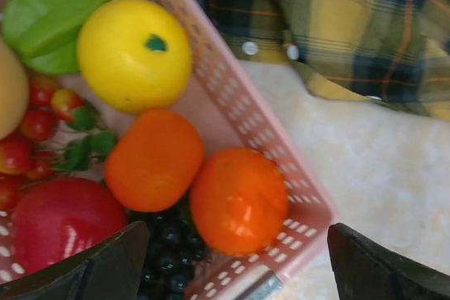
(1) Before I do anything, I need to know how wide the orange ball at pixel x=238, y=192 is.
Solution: Around 7.4 cm, I'd say.
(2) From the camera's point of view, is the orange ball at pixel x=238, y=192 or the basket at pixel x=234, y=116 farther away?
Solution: The farther one is the basket.
